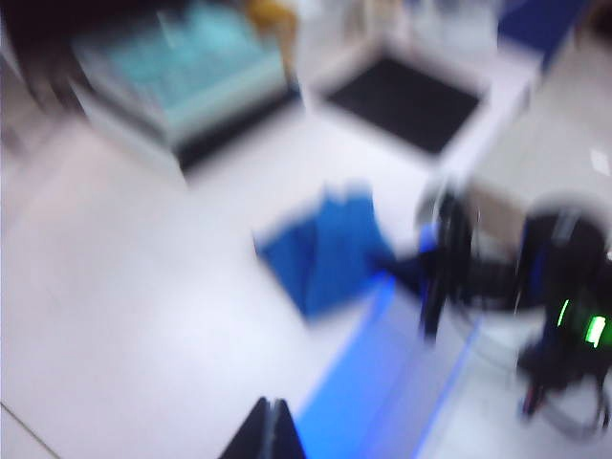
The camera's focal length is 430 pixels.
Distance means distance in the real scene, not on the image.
From point (343, 164) to point (514, 322) it is 33 centimeters.
The estimated depth of point (343, 164) from the camera is 69 centimeters.
The range from the camera to point (514, 322) is 55 centimeters.
